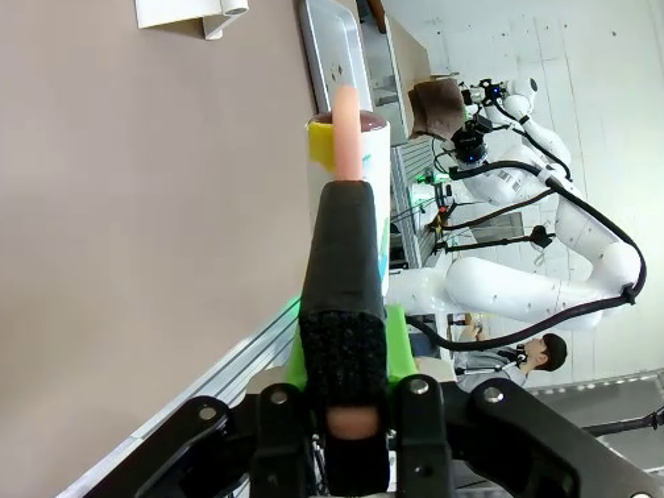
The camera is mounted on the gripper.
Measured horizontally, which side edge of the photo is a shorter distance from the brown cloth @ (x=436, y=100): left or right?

Right

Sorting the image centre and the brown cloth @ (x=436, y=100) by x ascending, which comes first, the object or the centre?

The centre

